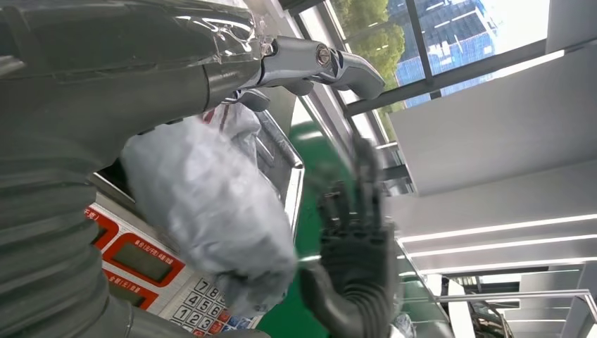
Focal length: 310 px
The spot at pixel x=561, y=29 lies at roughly 7 ft from the camera.
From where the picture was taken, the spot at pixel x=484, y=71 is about 8 ft away.
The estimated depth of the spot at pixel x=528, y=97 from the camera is 8 ft.
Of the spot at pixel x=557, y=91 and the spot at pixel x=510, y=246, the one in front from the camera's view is the spot at pixel x=557, y=91.
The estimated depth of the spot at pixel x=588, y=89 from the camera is 8 ft.
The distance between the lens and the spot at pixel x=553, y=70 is 8 ft.
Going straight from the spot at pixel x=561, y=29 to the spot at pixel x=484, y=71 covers 2 ft.
